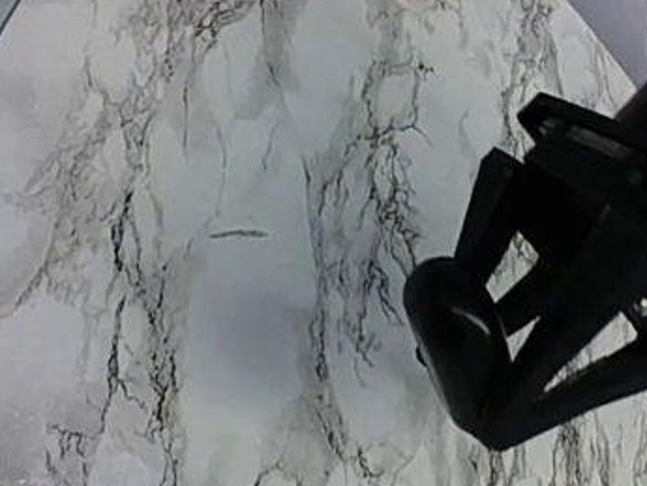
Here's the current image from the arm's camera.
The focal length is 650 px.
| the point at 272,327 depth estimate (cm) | 26.7 |
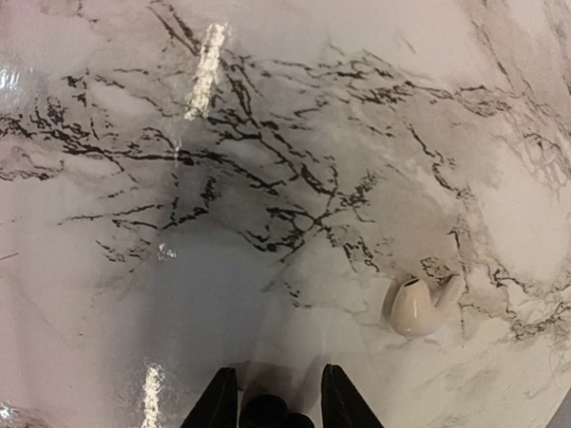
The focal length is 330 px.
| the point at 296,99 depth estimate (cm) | 8.1 |
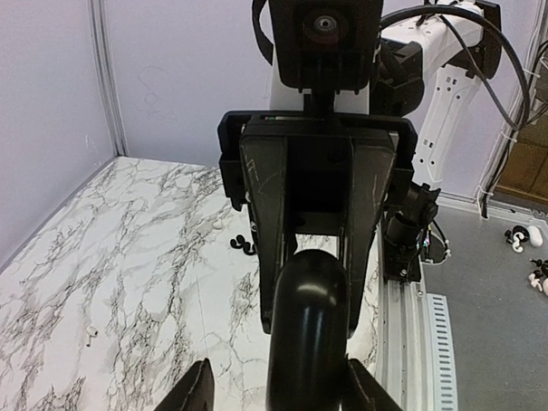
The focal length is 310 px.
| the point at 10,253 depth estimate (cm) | 48.4 |
